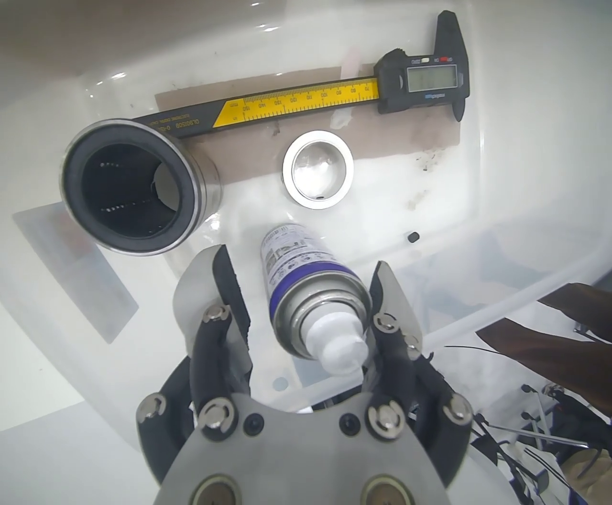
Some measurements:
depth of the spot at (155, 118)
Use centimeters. approx. 12.7 centimeters
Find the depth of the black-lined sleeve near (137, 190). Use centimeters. approx. 11.8 centimeters
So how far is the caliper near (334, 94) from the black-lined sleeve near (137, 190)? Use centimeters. approx. 13.0 centimeters
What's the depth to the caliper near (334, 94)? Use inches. approx. 5.6 inches
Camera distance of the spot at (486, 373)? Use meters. approx. 1.487 meters
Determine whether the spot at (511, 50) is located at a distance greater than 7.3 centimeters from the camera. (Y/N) Y
